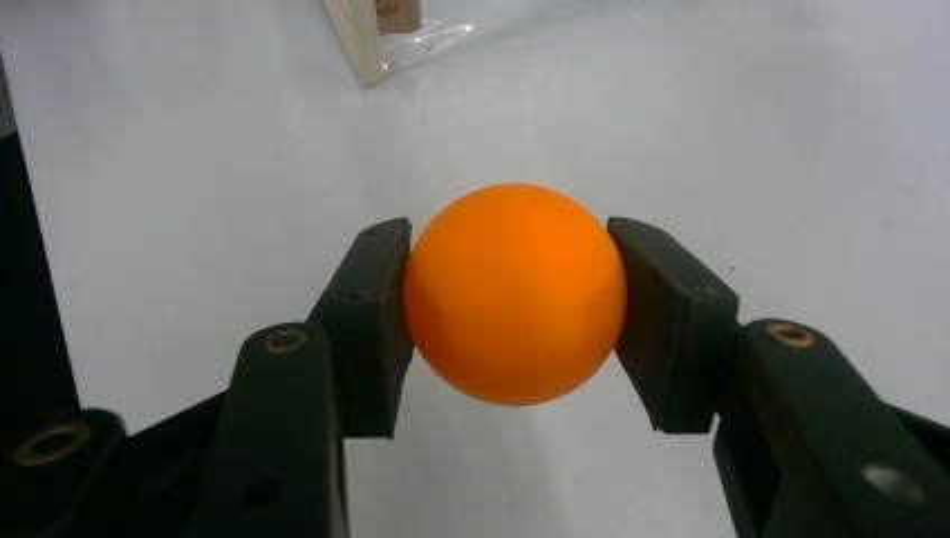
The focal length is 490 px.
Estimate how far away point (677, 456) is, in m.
0.193
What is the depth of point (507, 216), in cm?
9.1
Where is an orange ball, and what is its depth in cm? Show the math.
Location: (516, 285)
Endpoints: (437, 216), (592, 372)
Apparent span = √((592 - 437)² + (372 - 216)²) = 220 px
Physical span ≈ 4.2 cm
Distance from the camera = focal length × physical span / apparent span = 490 × 4.2 / 220 = 9.4 cm
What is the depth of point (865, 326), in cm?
19.7
